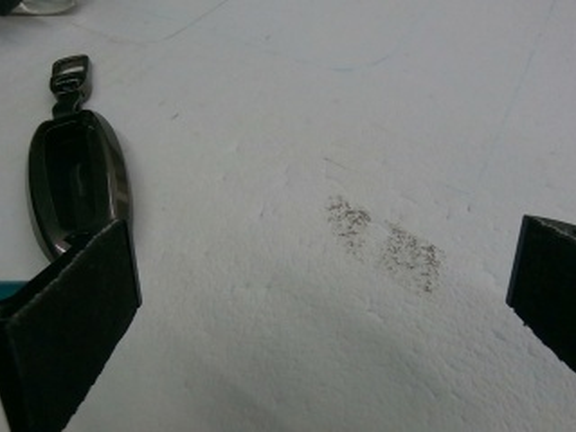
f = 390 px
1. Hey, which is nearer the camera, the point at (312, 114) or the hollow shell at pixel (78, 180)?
The hollow shell at pixel (78, 180).
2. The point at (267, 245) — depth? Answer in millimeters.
Roughly 156 millimeters.
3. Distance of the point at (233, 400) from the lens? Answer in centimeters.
Roughly 12.3 centimeters.
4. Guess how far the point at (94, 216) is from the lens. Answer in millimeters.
Roughly 148 millimeters.
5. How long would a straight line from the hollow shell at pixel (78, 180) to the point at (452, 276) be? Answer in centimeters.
Roughly 15.3 centimeters.
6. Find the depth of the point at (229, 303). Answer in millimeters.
Roughly 142 millimeters.
